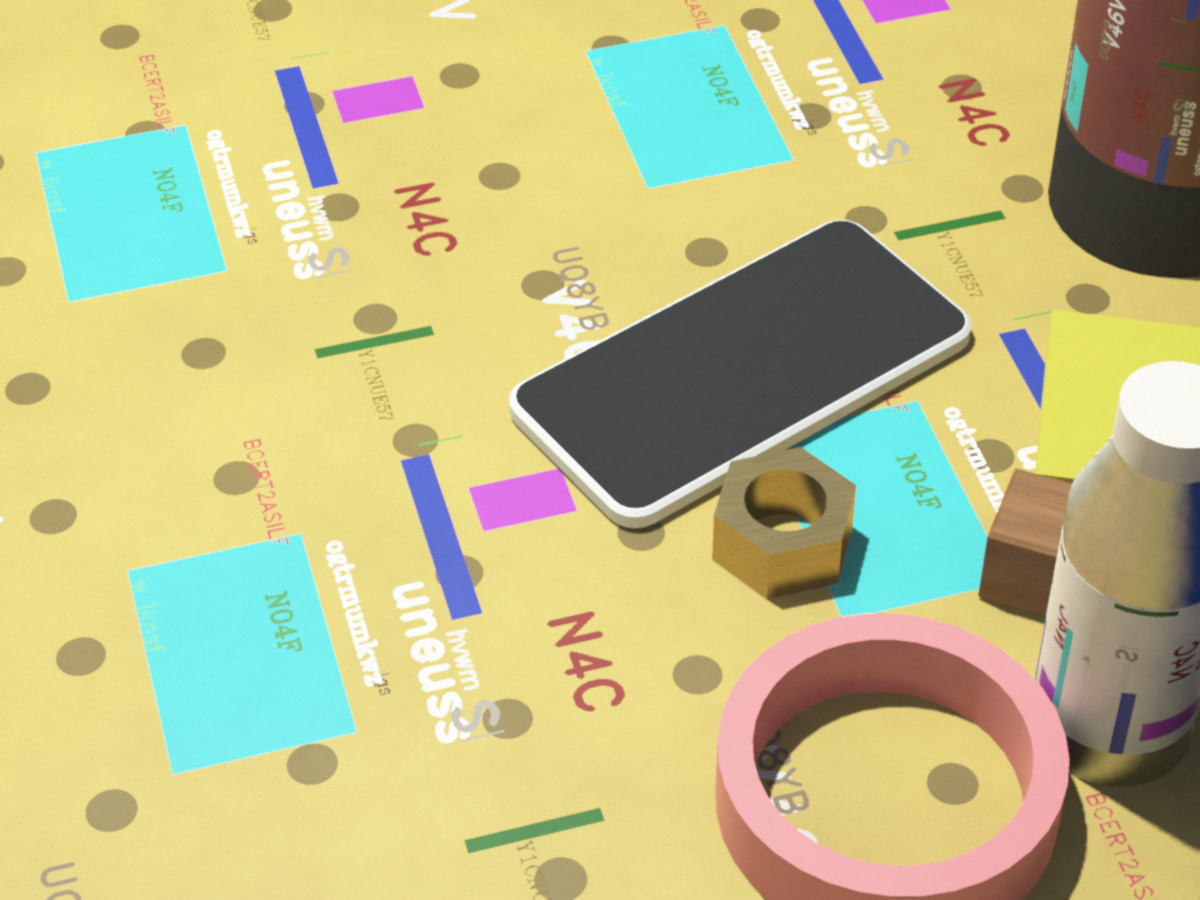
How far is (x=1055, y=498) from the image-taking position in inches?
30.72

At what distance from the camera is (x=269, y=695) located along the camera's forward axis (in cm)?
76.9

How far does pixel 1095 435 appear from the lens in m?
0.826

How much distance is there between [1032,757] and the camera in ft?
2.380

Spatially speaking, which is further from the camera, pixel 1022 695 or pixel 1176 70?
pixel 1176 70

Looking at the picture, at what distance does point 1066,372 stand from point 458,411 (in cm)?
19.2

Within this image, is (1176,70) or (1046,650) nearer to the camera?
(1046,650)

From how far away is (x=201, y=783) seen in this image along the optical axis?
74.8cm

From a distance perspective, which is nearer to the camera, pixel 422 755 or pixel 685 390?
pixel 422 755

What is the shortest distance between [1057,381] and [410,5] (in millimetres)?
296

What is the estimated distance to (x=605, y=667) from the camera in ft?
2.545

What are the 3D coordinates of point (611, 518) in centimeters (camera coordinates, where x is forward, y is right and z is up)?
(81.2, 0.3, -2.1)

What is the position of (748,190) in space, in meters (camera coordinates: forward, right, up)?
(0.917, 0.051, 0.089)

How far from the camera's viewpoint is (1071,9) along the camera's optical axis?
98.4 centimetres

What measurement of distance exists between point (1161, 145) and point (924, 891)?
0.908 feet

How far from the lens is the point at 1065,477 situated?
814mm

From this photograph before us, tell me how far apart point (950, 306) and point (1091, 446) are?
0.073m
